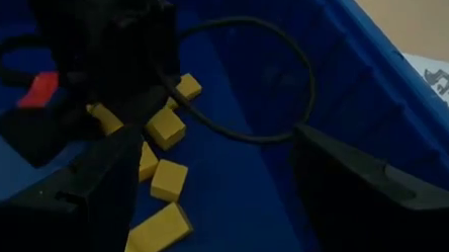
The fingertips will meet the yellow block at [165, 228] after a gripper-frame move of 28 millimeters to the left, 180 millimeters down and 143 millimeters forward.
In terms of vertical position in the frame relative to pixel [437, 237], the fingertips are further up.
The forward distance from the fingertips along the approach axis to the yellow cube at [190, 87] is 289 millimeters.
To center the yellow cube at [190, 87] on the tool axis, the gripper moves 3 millimeters to the left and 97 millimeters down.
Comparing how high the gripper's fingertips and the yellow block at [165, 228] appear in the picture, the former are higher.
